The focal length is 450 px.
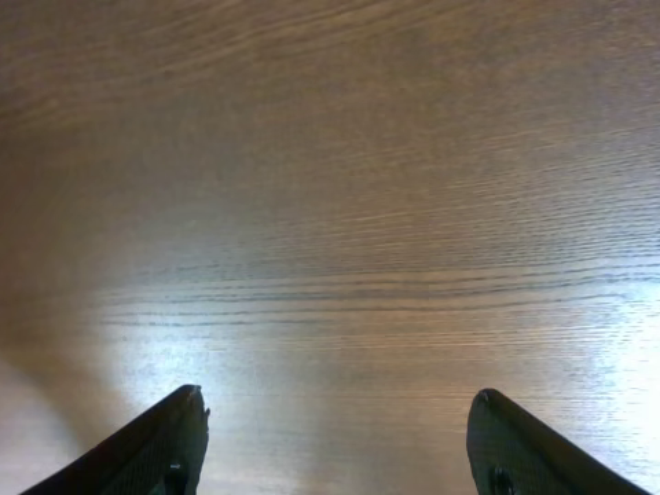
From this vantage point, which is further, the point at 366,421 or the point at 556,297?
the point at 366,421

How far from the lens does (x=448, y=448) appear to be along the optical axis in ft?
1.09

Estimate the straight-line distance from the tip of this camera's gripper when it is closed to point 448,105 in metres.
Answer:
0.19

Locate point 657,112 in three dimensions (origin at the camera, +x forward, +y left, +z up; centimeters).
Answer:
(21.4, -16.1, 6.6)

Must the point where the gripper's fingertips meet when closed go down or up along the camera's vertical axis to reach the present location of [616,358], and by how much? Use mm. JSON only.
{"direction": "down", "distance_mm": 34}

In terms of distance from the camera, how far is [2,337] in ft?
1.38

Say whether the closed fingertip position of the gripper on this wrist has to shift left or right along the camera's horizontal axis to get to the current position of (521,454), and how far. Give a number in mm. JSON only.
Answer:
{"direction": "right", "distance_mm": 29}

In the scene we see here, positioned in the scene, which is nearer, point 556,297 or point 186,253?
point 556,297

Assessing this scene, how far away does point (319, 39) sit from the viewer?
242 millimetres

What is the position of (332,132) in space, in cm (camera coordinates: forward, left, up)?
(26.1, -0.1, 6.7)

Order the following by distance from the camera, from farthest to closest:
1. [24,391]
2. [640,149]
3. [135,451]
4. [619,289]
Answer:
[24,391] → [619,289] → [640,149] → [135,451]

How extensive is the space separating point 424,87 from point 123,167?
20.8 cm

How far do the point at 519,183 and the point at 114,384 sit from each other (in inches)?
14.77

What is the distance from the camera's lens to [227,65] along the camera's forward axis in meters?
0.26

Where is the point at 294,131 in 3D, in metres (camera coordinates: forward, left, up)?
(0.266, 0.021, 0.069)

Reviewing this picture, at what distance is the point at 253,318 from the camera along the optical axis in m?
0.33

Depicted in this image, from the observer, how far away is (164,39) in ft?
0.87

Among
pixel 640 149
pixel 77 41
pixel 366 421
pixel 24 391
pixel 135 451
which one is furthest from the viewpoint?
pixel 24 391

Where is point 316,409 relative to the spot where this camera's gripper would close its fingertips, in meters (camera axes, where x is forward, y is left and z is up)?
(0.257, 0.011, -0.093)

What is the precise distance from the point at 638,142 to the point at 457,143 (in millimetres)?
89

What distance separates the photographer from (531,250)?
0.26m

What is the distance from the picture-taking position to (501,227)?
0.26 metres

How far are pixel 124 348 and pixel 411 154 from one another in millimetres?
291

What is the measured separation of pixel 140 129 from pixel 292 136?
10.5cm

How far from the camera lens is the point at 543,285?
0.26 m

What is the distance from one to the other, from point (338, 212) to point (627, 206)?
160 mm

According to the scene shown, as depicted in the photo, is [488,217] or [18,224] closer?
[488,217]
